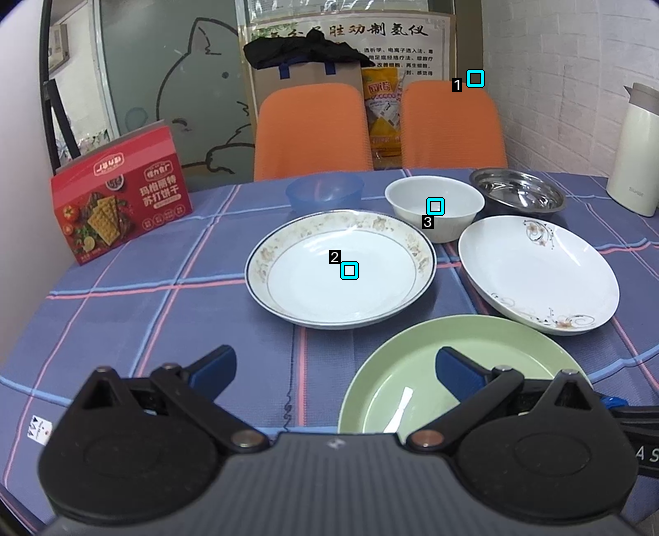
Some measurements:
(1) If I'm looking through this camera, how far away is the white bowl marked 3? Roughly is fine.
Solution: 37 cm.
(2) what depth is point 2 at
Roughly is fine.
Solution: 30 cm.
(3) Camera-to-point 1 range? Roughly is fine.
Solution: 110 cm.
